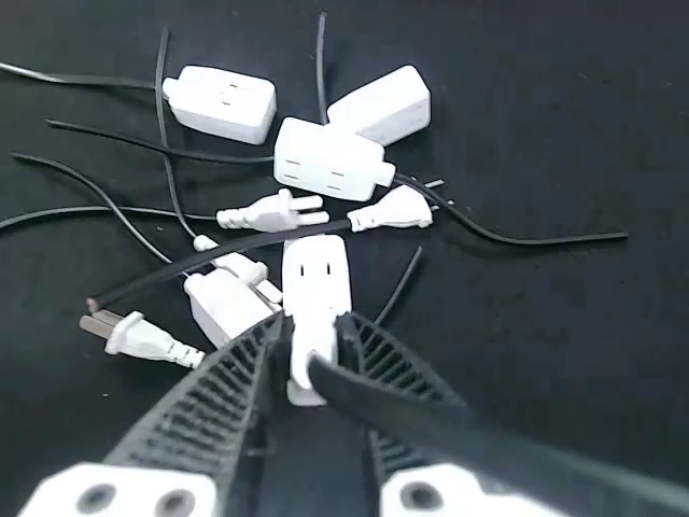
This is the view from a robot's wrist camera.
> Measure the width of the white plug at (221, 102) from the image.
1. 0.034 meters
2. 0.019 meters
1
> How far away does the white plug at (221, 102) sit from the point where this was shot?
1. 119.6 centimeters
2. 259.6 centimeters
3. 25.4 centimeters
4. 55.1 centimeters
3
